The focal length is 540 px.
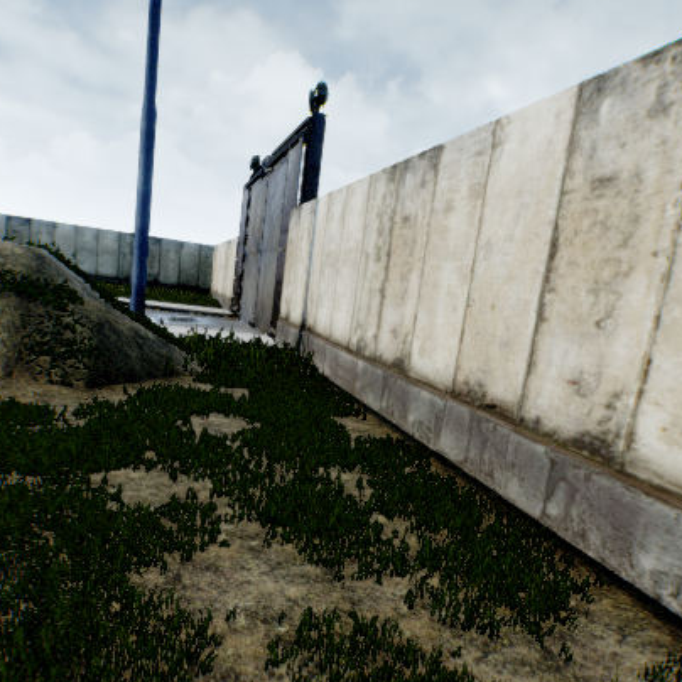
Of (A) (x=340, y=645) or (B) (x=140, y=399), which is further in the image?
(B) (x=140, y=399)

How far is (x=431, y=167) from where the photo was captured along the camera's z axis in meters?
7.18

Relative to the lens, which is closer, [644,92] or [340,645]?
[340,645]

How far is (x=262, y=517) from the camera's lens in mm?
4020

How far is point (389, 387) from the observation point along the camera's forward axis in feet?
25.1

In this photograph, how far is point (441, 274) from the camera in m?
6.62

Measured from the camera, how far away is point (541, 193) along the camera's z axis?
5.00 meters

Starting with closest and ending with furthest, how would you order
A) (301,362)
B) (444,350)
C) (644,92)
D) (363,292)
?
(644,92) → (444,350) → (363,292) → (301,362)

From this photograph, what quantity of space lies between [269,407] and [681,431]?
5.10 metres

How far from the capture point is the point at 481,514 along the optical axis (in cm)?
459

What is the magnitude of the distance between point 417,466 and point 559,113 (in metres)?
3.70

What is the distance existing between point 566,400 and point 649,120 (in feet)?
6.94

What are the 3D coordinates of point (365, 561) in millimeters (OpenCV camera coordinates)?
(167, 1498, 3533)

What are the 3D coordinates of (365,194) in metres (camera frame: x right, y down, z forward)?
(0.42, -2.45, 9.48)

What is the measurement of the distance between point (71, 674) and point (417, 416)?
4959mm

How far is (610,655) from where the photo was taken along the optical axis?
9.63 feet

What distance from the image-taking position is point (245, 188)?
81.1 feet

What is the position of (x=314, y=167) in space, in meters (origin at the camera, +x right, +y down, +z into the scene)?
(-0.69, -4.58, 15.02)

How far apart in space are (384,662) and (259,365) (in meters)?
8.25

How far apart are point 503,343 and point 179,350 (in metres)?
6.53

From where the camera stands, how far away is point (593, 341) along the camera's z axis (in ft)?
13.7

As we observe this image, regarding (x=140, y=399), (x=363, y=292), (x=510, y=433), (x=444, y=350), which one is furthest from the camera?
(x=363, y=292)
